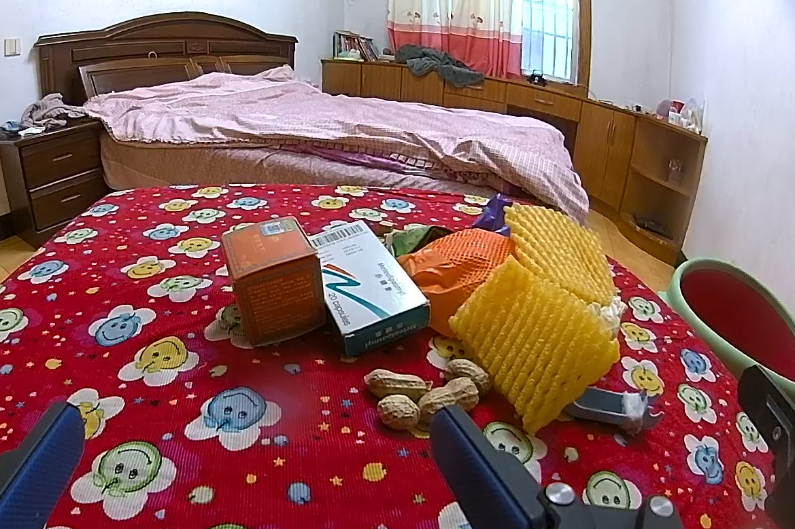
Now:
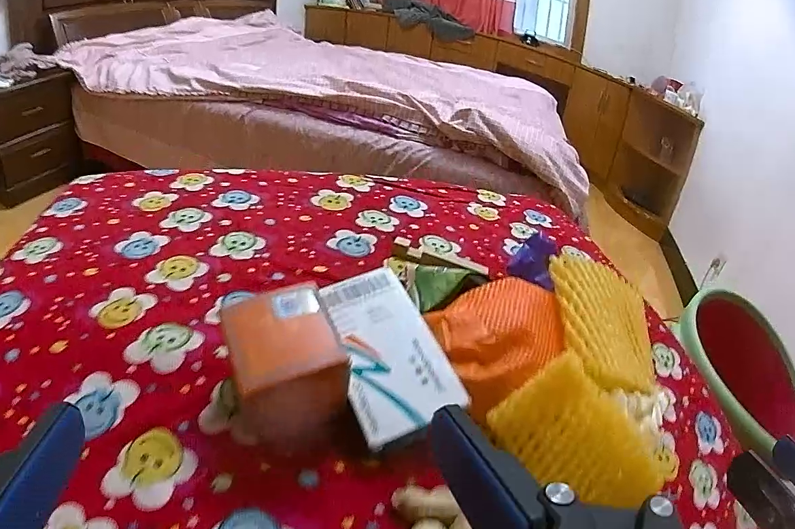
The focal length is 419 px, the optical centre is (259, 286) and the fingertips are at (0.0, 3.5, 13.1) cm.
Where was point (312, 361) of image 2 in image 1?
[287, 257]
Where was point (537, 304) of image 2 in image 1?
[493, 242]
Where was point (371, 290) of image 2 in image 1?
[347, 235]
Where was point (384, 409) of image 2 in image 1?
[354, 308]
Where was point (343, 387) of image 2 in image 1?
[318, 291]
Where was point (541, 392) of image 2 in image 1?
[492, 291]
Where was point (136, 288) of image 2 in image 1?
[159, 256]
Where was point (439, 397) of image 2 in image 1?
[401, 298]
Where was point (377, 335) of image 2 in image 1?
[349, 262]
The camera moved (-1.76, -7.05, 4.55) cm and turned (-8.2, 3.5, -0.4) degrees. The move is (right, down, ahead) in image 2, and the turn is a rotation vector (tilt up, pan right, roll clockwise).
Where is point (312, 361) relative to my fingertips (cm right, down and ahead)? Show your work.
Match in image 1: (287, 257)
Lens distortion: small
Without the rotation = (287, 257) rotated by (8.2, -3.5, 0.4) degrees = (262, 196)
Shift in y = 196 - 361 = -165 px
Pixels from centre = 196 - 286 = -90 px
Depth = (focal length * move down - pixels from centre * move ahead) / shift = (419 * (-7.05) - (-90) * 4.55) / (-165) = (-2953.95 - (-409.5)) / (-165) = -2544.45 / (-165) = 15.4 cm
Right of the camera = (x - centre x) * depth / focal length = (312 - 259) * 15.4 / 419 = 1.9 cm
Down from the camera = (y - centre y) * depth / focal length = (361 - 286) * 15.4 / 419 = 2.8 cm
Offset = (right, down, depth) - fingertips = (1.9, 2.8, 15.4) - (0.0, 3.5, 13.1) = (1.9, -0.7, 2.3) cm
If I closed now, would that point be between the fingertips? no
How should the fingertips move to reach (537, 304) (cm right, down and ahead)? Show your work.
Match in image 1: (493, 242)
Lens distortion: too large to triangulate
Depth ~ 19.1 cm
Right of the camera ~ 15.1 cm
Down from the camera ~ 1.0 cm
Offset = (right, down, depth) - fingertips = (15.1, 1.0, 19.1) - (0.0, 3.5, 13.1) = (15.1, -2.5, 6.0) cm
If I closed now, would that point be between the fingertips? no
